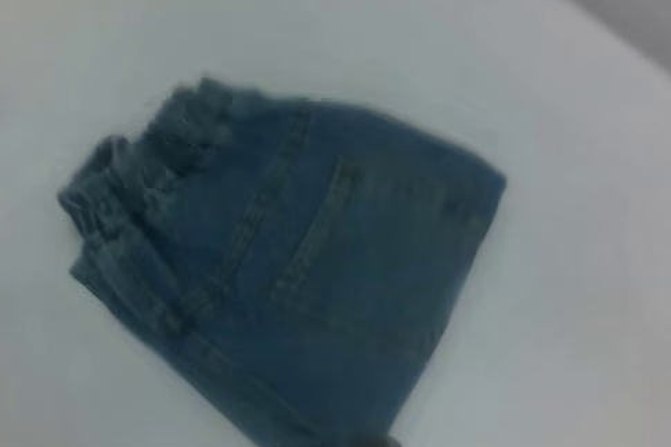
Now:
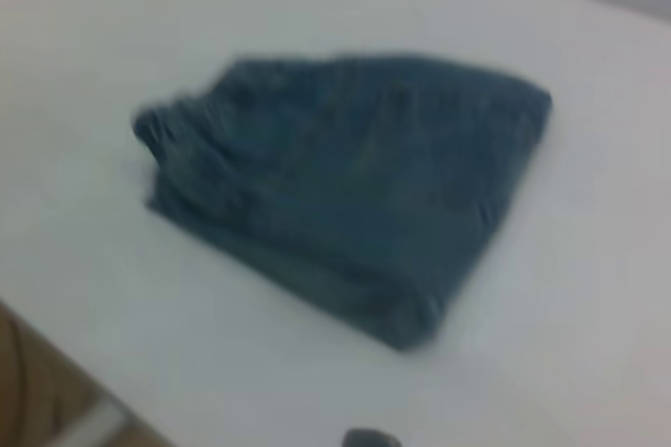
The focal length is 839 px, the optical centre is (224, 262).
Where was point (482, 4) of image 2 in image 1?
[448, 32]
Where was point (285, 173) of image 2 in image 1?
[226, 275]
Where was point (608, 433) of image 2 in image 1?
out of view
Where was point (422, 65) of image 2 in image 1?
[377, 134]
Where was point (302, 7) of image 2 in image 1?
[250, 7]
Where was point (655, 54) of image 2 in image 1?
[618, 134]
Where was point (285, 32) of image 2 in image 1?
[230, 46]
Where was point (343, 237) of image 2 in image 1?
[282, 367]
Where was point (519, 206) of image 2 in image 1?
[458, 333]
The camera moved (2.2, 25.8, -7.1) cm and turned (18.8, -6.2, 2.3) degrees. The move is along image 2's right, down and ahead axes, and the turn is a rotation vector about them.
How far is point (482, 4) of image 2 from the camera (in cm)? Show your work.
In image 1: (448, 32)
Lens distortion: small
With the camera's turn undone = (448, 32) rotated by (-18.8, 6.2, -2.3) degrees = (535, 300)
Disparity in y = 300 - 4 = 296 px
Pixels from centre = 300 - 262 = 38 px
Depth = (focal length · move down - pixels from centre · move ahead) / disparity = (839 · 25.8 - 38 · (-7.1)) / 296 = (21646.2 - (-269.8)) / 296 = 21916 / 296 = 74.0 cm
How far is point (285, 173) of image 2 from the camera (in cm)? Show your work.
In image 1: (226, 275)
Lens distortion: small
With the camera's turn undone = (226, 275) rotated by (-18.8, 6.2, -2.3) degrees = (327, 561)
Disparity in y = 561 - 173 = 388 px
Pixels from centre = 561 - 262 = 299 px
Depth = (focal length · move down - pixels from centre · move ahead) / disparity = (839 · 25.8 - 299 · (-7.1)) / 388 = (21646.2 - (-2122.9)) / 388 = 23769.1 / 388 = 61.3 cm
